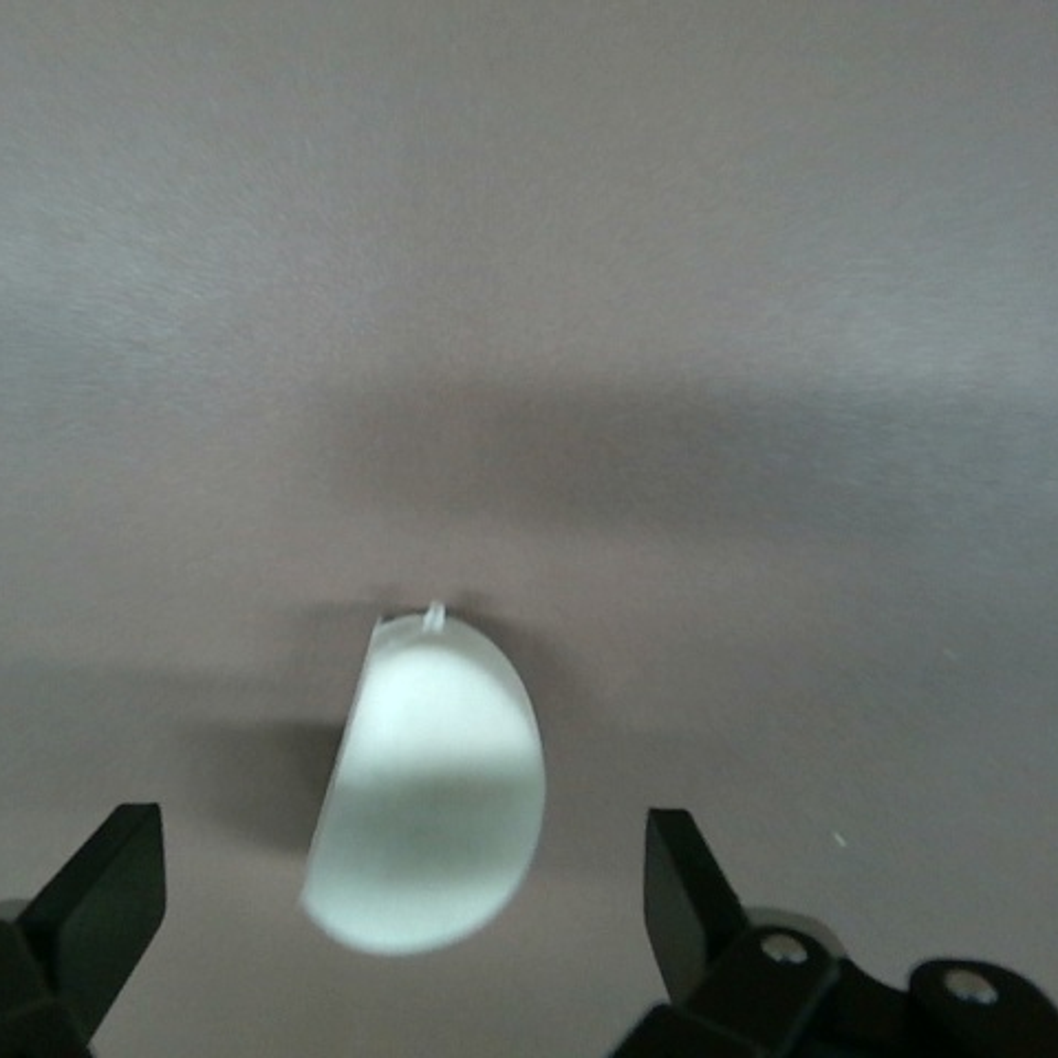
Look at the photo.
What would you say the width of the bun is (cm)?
4.3 centimetres.

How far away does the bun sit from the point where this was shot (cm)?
16.6 centimetres.

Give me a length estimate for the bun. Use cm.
6.7 centimetres.

